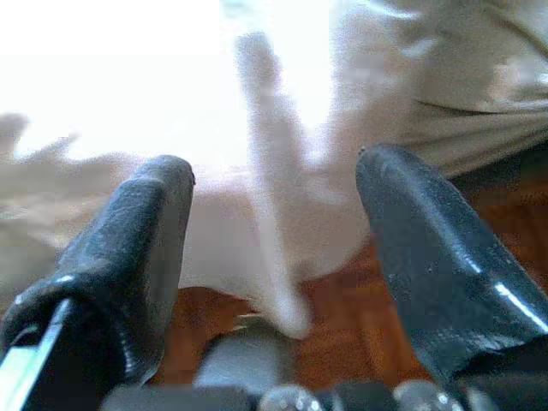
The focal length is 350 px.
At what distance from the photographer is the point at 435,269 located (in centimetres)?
6.1

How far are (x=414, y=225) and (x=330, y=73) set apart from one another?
8.5 cm

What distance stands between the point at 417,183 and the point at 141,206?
54 mm

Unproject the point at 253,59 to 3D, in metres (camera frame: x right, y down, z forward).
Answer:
(-0.008, -0.053, 0.128)

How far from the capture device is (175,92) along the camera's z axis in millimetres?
131

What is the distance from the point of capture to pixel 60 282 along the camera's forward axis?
0.054 metres

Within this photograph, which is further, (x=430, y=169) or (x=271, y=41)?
(x=271, y=41)

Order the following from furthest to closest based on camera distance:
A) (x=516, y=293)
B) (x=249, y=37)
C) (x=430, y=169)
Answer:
1. (x=249, y=37)
2. (x=430, y=169)
3. (x=516, y=293)

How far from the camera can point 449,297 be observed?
59mm

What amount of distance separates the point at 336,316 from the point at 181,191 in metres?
0.845

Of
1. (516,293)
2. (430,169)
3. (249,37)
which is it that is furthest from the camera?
(249,37)

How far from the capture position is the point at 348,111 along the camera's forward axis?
0.136 metres

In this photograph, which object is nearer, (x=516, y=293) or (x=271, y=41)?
(x=516, y=293)

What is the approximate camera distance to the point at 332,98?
13.4cm

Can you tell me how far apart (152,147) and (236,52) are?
0.049 metres

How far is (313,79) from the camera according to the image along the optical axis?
0.132 metres

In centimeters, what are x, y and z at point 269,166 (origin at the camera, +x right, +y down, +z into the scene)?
(-0.2, -1.4, 13.2)

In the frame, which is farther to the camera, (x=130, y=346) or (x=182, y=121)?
(x=182, y=121)

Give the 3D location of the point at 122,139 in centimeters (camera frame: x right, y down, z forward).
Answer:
(-6.0, -2.5, 13.7)

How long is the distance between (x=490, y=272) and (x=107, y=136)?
13.6 cm

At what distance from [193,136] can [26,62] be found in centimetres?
7.5

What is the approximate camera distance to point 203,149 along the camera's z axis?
13.3 centimetres

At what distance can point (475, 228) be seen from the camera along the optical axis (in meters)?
0.060
